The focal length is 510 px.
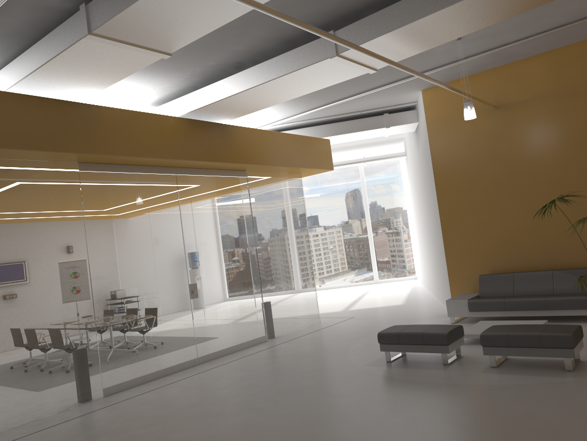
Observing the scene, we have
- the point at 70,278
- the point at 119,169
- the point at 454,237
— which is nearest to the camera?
the point at 70,278

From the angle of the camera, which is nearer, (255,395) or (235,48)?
(255,395)

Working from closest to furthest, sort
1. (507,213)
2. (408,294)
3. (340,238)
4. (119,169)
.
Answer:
(119,169)
(507,213)
(408,294)
(340,238)

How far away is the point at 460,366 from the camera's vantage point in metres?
6.27

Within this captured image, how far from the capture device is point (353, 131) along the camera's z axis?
11.6 meters

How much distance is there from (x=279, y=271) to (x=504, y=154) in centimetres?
479

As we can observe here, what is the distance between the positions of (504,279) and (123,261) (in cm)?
646

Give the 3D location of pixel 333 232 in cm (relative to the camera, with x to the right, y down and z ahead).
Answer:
(145, 45, 1853)

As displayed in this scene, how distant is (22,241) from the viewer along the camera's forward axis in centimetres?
645

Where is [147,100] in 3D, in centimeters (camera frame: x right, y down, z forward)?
(-249, -204, 868)

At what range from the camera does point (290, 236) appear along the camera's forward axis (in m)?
10.6

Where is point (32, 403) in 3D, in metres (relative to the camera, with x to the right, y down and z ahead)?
(-3.22, 2.26, 6.29)

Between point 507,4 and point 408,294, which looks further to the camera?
point 408,294

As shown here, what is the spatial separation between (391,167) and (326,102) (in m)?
8.55

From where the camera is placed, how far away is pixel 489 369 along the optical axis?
596 centimetres

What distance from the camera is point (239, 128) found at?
9.13 metres

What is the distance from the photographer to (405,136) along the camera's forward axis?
49.3 feet

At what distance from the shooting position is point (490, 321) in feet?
26.4

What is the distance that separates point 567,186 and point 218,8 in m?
6.77

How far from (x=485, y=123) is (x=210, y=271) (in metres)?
5.75

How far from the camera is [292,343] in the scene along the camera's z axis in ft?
30.1

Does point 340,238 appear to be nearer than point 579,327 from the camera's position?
No

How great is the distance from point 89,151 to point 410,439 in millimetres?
5260
